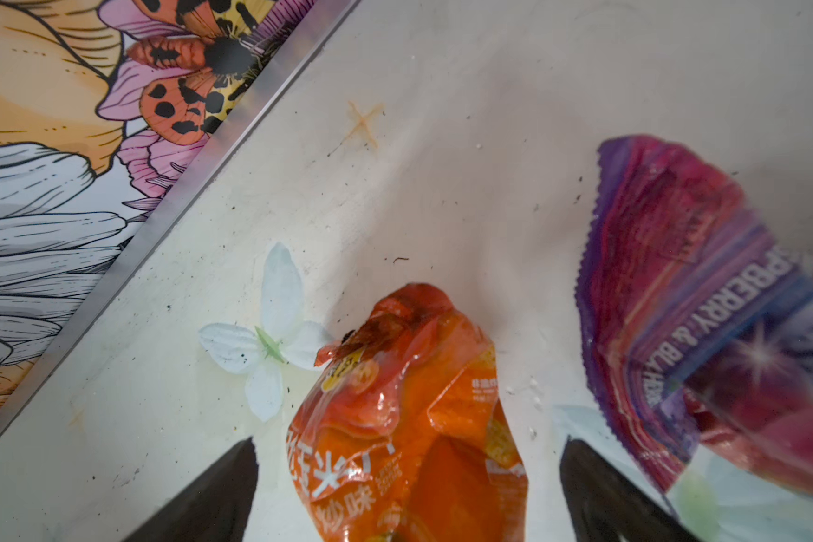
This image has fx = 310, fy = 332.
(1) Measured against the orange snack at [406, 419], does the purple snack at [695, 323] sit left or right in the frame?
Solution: right
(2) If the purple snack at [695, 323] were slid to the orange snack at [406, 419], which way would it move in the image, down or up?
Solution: down
